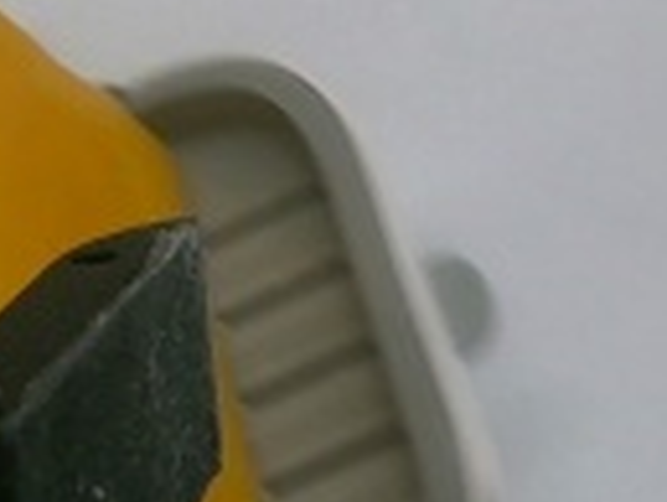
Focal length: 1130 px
Need depth of the spot at 648,33 from the camera. I need it in cm. Round it.
Answer:
29 centimetres
Need the farther of the spot at 607,276 and the spot at 286,178 from the camera.
Answer:
the spot at 607,276
Which is the more distant of the spot at 664,111 and the spot at 561,458?
Answer:
the spot at 664,111
Which is closest to the camera between the spot at 162,49 and the spot at 509,395?
Answer:
the spot at 509,395
Distance, the spot at 648,33 to the spot at 561,458 in cm? Round it.
Answer:
13 centimetres
what's the real distance the spot at 664,111 to the spot at 162,49
I need it in cm. Round it.
Answer:
12 centimetres
Distance of the spot at 509,395 relative to the spot at 286,178 in cm? Round it.
Answer:
7 centimetres
